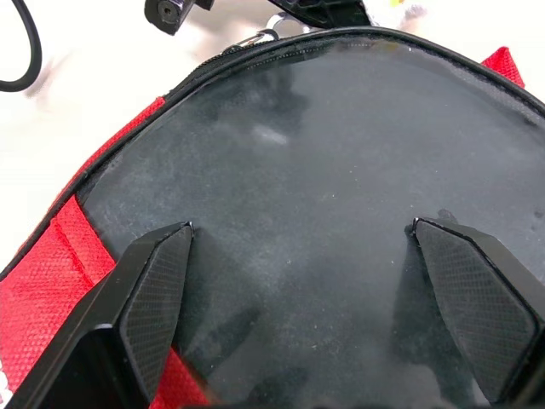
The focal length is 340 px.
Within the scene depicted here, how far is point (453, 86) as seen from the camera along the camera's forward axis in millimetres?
129

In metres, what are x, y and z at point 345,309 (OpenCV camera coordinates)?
(0.022, 0.030, 0.094)

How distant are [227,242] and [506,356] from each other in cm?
7.3

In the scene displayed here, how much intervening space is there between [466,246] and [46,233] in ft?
0.402

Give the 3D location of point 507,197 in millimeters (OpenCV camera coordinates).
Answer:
(78, -2, 109)

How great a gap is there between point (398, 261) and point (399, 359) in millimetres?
27

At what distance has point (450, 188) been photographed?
11.1 cm

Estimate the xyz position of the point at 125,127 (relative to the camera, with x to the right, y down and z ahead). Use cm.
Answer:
(-5.3, -2.9, 12.6)

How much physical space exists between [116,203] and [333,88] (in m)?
0.090

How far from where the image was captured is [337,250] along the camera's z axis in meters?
0.103

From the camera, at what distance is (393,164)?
11.6 cm

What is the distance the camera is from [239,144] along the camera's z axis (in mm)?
121

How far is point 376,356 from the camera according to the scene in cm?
8.8

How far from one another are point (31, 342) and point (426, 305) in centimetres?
10.8

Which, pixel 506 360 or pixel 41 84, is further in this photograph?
pixel 41 84

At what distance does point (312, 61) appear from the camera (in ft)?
0.447

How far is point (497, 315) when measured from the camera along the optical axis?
0.066 metres

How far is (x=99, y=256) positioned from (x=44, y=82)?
13.4 centimetres

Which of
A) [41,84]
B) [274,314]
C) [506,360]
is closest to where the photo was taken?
[506,360]

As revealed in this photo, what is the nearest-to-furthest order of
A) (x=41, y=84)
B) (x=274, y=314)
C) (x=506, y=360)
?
(x=506, y=360)
(x=274, y=314)
(x=41, y=84)

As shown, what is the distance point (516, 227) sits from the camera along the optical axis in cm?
10.4

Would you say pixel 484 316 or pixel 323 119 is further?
pixel 323 119
